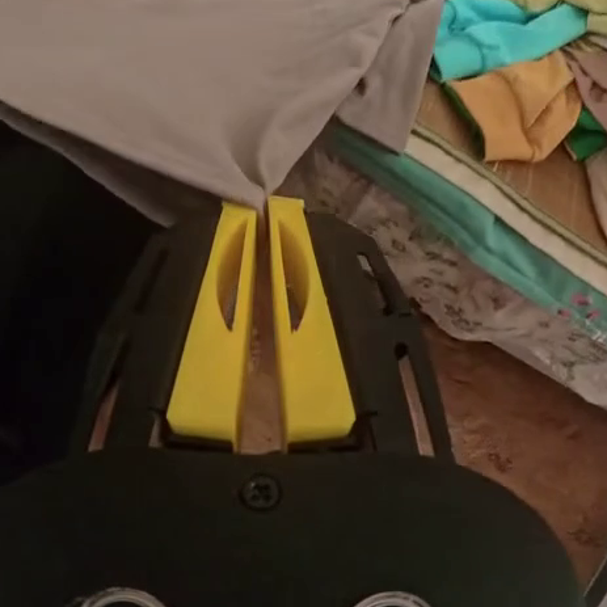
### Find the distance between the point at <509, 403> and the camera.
Its depth is about 882 millimetres.

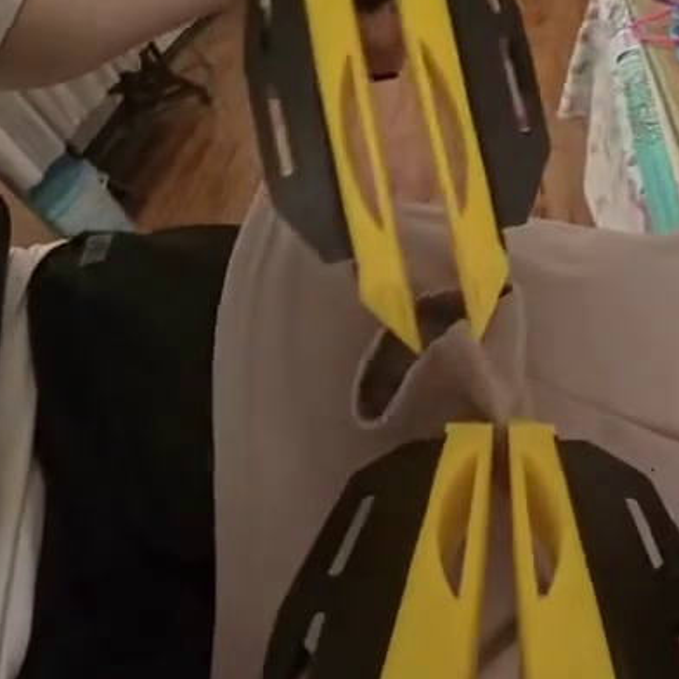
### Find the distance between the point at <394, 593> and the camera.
Its depth is about 70 millimetres.

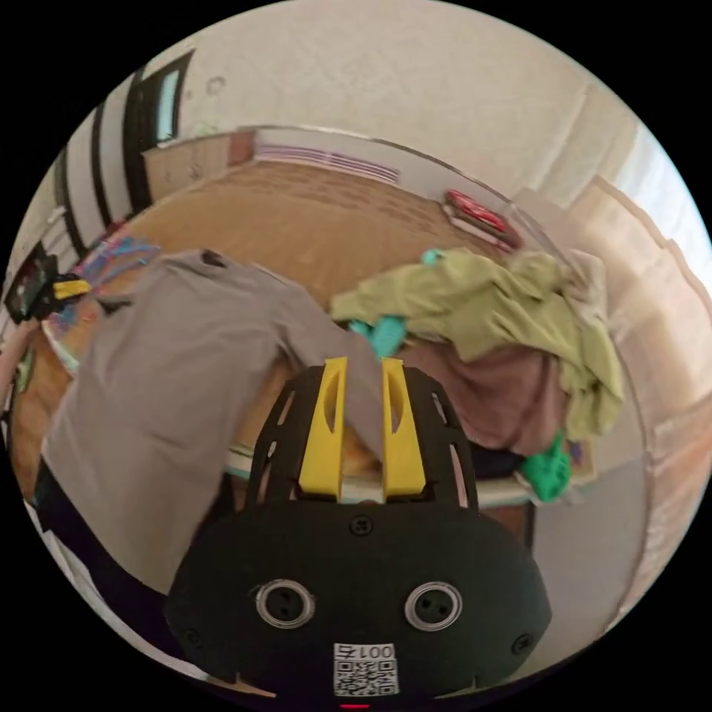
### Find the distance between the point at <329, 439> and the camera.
Its depth is about 73 millimetres.

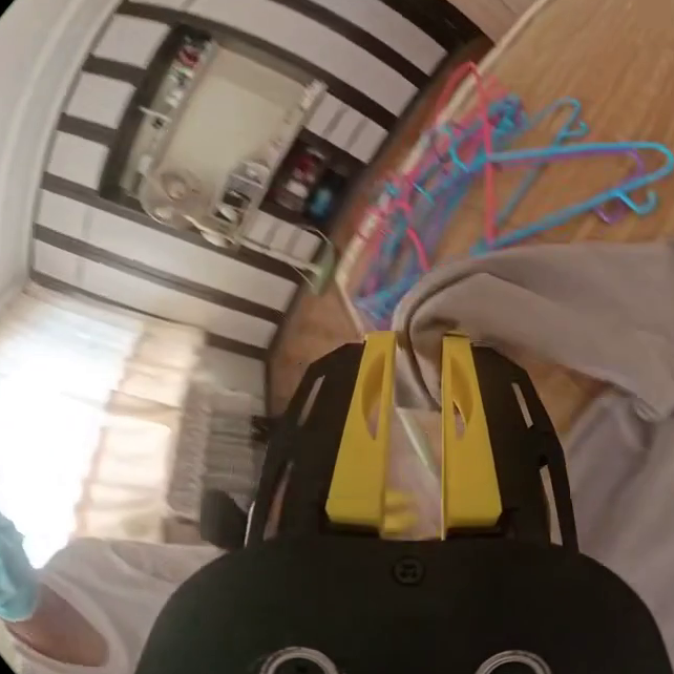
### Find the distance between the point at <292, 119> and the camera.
Its depth is about 2389 millimetres.

